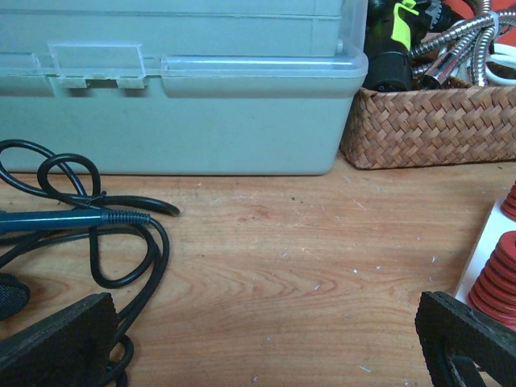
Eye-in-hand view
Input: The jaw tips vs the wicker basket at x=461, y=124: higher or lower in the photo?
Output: lower
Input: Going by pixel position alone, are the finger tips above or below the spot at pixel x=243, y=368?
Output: above
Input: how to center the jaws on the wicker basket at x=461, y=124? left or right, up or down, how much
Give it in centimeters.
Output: right 19.5 centimeters, up 0.3 centimeters
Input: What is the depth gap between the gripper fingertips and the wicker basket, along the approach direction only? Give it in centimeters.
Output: about 24.3 centimeters
